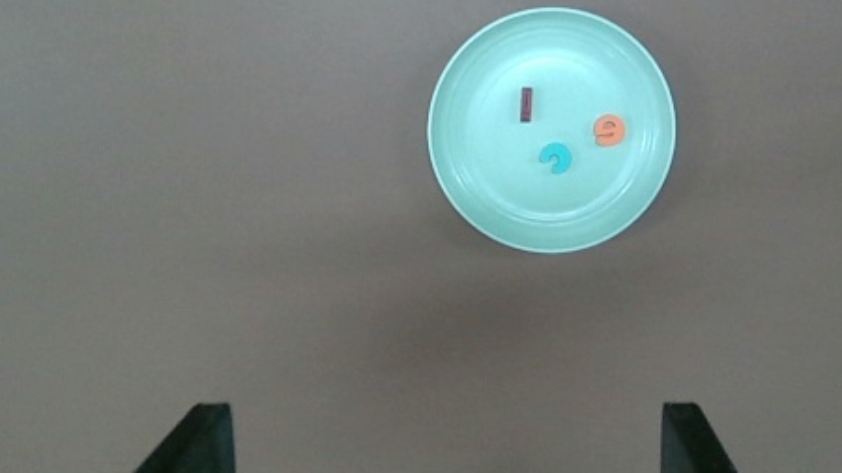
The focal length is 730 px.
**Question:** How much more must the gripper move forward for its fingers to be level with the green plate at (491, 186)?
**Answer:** 0.438 m.

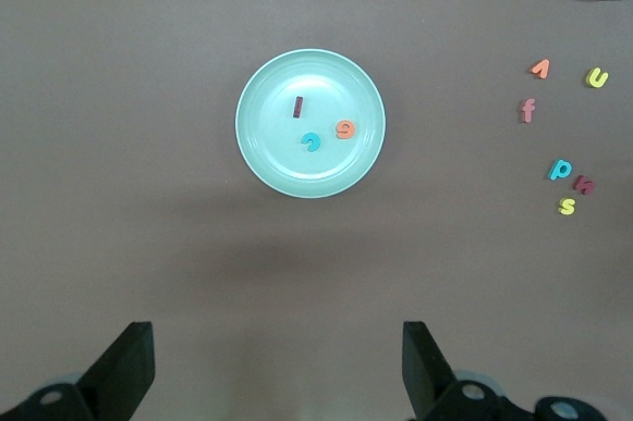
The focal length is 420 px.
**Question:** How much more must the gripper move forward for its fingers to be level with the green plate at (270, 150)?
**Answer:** 0.420 m.

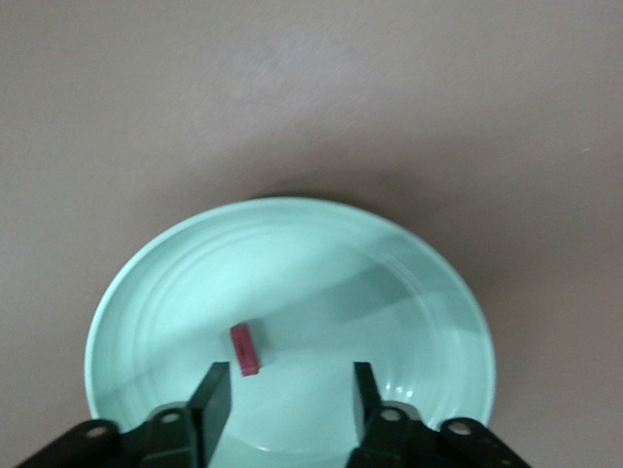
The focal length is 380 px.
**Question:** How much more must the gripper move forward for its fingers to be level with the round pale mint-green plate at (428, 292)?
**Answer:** 0.018 m.

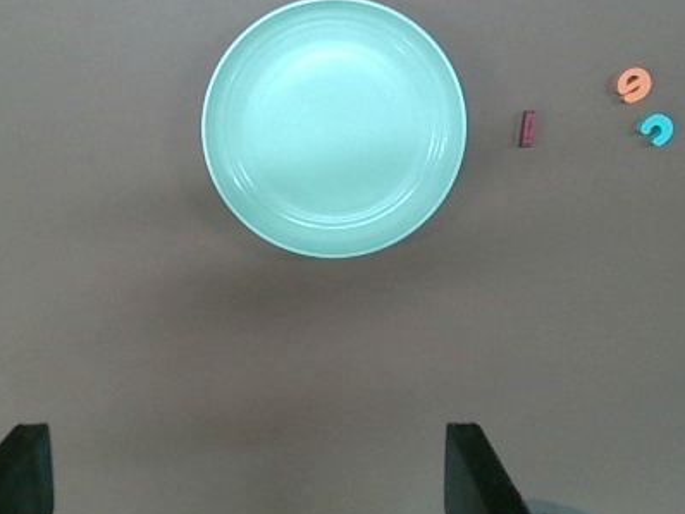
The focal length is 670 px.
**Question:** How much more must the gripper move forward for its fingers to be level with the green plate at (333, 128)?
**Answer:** 0.362 m.

